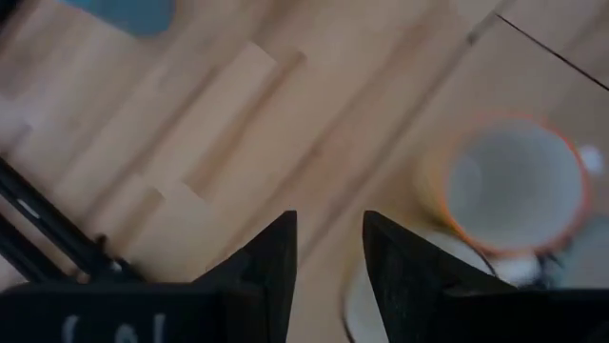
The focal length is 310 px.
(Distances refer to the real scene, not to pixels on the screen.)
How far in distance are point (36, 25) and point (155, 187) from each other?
0.245 metres

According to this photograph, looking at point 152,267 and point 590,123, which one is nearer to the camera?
point 590,123

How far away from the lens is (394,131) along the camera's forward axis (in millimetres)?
344

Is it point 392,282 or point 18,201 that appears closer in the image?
point 392,282

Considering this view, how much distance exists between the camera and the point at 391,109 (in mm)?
343

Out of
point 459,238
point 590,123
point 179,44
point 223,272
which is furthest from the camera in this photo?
point 179,44

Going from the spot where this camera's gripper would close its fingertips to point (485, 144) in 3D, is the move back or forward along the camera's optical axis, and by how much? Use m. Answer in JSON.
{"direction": "forward", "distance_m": 0.090}

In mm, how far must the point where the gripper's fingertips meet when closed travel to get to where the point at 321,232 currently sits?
248

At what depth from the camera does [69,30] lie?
1.208 ft

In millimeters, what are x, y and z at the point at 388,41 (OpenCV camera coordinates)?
(91, -148, 342)

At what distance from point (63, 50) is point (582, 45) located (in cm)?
59.1

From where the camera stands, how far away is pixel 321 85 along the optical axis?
0.349m

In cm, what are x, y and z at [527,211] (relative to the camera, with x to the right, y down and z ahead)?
(14.1, 2.3, 19.4)

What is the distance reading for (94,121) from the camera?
369 mm

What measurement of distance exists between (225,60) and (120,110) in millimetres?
141

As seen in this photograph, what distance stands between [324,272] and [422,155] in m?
0.151

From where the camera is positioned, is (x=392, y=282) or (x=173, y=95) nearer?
(x=392, y=282)

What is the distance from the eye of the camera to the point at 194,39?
35.8 cm

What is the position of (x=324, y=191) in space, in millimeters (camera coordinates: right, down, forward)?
(21, 20, 351)

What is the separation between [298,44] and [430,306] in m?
0.339

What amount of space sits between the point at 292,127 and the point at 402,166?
129mm

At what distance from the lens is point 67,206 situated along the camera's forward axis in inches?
14.71

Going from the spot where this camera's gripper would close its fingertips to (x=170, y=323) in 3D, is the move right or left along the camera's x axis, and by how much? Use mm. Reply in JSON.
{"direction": "left", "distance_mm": 26}

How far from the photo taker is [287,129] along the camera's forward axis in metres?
0.353

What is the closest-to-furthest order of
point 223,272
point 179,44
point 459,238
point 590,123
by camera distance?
1. point 223,272
2. point 459,238
3. point 590,123
4. point 179,44

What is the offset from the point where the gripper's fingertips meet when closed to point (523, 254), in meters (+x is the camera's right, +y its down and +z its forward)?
(0.130, 0.033, 0.087)

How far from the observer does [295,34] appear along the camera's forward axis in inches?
13.78
